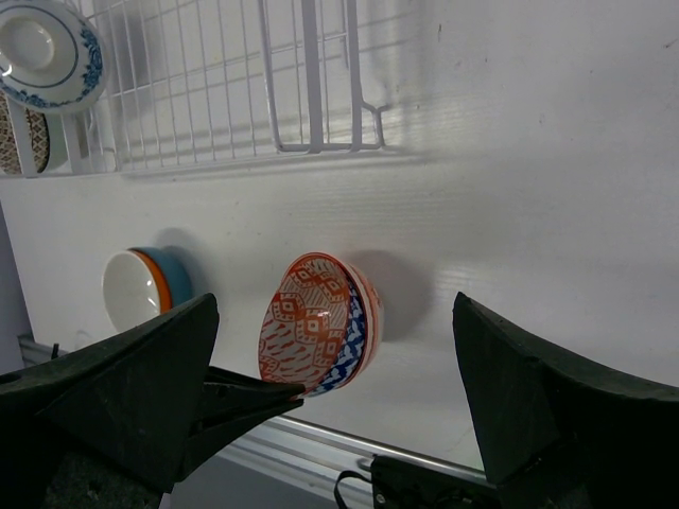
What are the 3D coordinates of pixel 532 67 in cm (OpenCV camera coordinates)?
(12.7, -12.8, 28.6)

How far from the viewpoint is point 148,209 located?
1.766 feet

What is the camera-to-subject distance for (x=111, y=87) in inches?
20.60

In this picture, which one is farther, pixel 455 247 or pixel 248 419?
pixel 455 247

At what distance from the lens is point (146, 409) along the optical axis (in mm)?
98

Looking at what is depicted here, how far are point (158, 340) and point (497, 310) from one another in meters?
0.284

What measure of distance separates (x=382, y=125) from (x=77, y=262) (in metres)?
0.569

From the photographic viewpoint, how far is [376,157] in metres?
0.360

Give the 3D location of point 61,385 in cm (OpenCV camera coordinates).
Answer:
(-4.9, 2.3, 7.1)

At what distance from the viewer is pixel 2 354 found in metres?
0.814

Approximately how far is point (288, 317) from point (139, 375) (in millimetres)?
253

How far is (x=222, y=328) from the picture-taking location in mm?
510

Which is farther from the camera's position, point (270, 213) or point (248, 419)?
point (270, 213)

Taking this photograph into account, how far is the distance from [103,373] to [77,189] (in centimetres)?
65.2

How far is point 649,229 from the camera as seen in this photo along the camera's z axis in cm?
27.1

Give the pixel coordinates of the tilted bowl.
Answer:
(308, 333)

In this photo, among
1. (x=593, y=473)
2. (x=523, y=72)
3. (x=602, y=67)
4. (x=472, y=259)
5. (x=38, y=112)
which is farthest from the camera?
(x=38, y=112)

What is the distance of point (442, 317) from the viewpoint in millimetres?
359
